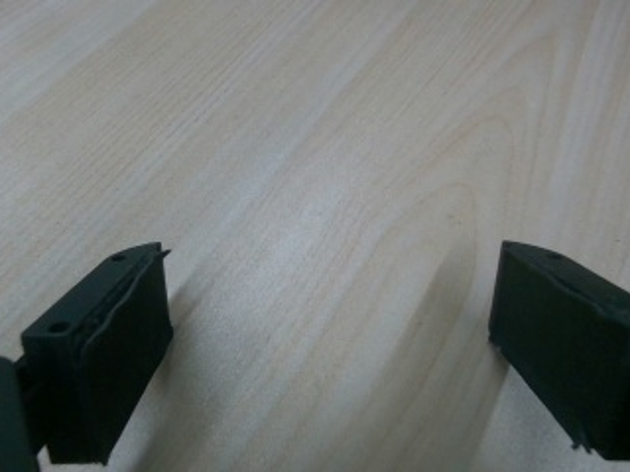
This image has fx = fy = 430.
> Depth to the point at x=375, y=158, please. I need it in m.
0.132 meters
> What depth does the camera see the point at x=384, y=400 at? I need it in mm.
99 millimeters
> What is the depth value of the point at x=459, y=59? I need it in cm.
15.4 centimeters
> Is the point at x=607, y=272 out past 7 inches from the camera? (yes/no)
no
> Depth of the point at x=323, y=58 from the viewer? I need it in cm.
15.1 centimeters
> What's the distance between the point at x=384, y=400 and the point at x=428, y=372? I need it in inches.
0.5 inches
